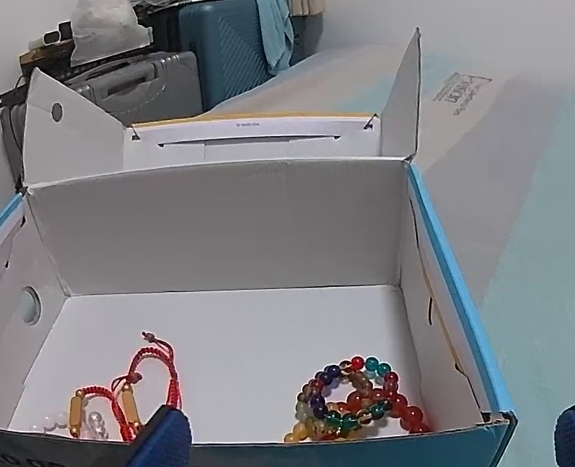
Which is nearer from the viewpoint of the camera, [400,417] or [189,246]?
[400,417]

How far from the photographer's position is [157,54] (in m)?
1.018

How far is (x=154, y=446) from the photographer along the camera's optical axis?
8.8cm

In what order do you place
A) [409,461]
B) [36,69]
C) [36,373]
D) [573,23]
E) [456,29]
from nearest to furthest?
[409,461] → [36,373] → [36,69] → [573,23] → [456,29]

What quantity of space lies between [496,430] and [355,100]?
2.974 feet

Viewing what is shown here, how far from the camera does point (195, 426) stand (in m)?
0.285

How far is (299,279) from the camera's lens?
1.293 ft

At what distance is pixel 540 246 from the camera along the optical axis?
0.437m

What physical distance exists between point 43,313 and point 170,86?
0.754 m

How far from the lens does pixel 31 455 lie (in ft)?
0.530

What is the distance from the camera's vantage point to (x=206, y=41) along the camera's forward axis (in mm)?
1063

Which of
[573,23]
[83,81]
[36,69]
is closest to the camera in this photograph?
[36,69]

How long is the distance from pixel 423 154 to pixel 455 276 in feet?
1.708

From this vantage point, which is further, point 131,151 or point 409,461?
point 131,151

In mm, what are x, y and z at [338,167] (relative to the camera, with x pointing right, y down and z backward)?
(38, -50, -339)

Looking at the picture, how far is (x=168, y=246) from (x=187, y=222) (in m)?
0.030

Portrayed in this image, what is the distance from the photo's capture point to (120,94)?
901mm

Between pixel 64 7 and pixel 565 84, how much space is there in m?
1.339

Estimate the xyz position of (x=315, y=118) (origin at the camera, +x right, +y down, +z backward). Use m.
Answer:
(0.033, -0.150, -0.575)

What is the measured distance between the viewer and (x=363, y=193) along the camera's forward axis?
1.141 feet

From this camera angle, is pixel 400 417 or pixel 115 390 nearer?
pixel 400 417

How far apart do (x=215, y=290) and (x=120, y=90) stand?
68.3 cm

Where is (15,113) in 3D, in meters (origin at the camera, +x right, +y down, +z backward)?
(-0.578, -0.260, -0.803)
